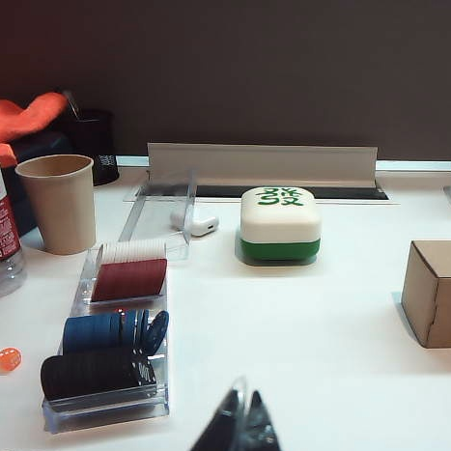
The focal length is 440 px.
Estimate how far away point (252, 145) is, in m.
0.700
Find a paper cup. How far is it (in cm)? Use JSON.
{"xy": [57, 181], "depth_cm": 44.1}
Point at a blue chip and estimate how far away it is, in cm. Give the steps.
Position in the image: (157, 328)
Opposite edges: (145, 353), (166, 312)
Size in pixels = √((166 − 145)² + (353 − 312)²) = 46 px
Real size ≈ 3.4 cm
Depth = focal length × real size / size in pixels = 440 × 3.4 / 46 = 32.5 cm
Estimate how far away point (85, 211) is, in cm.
47.6
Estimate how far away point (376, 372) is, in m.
0.334
